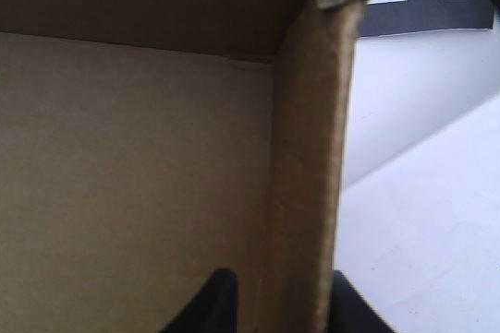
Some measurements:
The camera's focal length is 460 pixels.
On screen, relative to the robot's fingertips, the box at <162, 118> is higher.
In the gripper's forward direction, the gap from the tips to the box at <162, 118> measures 7.3 cm.
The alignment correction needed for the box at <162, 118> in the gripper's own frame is 4.5 cm left and 3.3 cm up.
